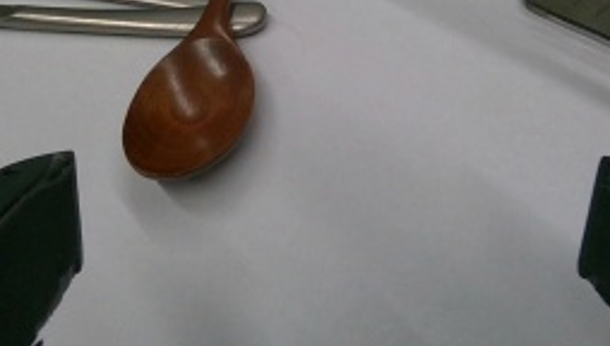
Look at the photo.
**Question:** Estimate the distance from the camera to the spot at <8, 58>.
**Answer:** 20.2 centimetres.

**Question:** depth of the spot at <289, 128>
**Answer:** 17.4 centimetres.

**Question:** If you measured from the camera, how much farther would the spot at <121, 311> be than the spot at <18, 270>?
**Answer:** 7.7 centimetres.

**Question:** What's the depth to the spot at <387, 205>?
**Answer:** 15.5 centimetres.

